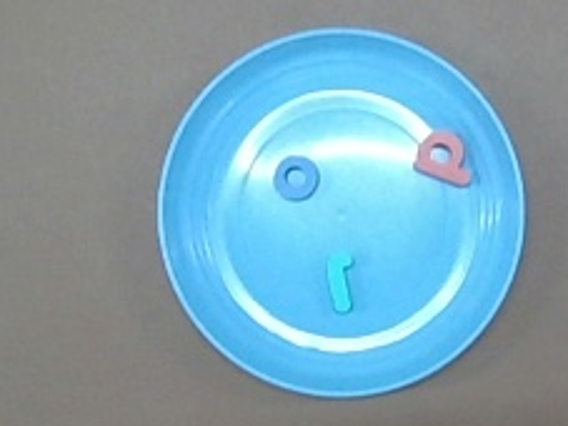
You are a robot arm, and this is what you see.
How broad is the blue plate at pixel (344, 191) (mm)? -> Approximately 197 mm.
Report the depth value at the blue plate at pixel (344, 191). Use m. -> Approximately 0.539 m.
